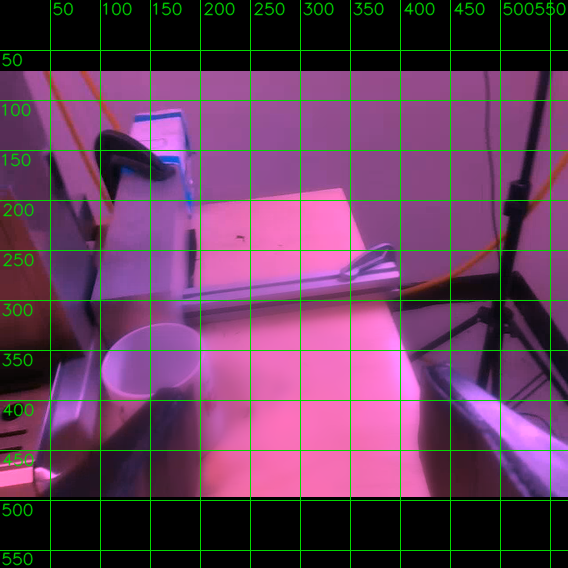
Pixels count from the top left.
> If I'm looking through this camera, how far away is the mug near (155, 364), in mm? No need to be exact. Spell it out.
Four hundred eighty millimetres
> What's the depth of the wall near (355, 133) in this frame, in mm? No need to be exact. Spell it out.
One thousand three hundred eleven millimetres
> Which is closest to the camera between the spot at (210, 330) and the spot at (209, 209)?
The spot at (210, 330)
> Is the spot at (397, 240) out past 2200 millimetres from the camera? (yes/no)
No
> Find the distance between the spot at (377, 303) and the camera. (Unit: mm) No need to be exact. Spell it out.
Six hundred three millimetres
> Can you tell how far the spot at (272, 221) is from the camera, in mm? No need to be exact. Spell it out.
Seven hundred fifty-four millimetres
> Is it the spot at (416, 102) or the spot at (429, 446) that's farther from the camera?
The spot at (416, 102)
